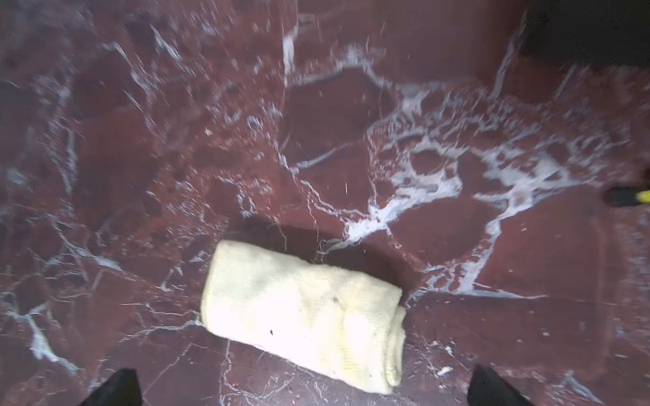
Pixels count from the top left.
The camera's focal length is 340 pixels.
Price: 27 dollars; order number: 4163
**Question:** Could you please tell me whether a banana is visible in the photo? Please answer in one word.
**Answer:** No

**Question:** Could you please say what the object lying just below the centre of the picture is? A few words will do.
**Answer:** A folded cloth

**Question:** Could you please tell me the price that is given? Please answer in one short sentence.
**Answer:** The price is 27 dollars.

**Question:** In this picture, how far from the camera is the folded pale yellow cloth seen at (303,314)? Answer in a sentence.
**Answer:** The depth is 228 mm.

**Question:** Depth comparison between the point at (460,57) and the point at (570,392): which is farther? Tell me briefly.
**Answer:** Looks like the point at (460,57).

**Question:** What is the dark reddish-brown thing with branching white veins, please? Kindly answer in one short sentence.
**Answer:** It is a marble-like surface.

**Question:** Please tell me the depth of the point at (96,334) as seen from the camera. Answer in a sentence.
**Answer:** The point at (96,334) sits about 326 mm away.

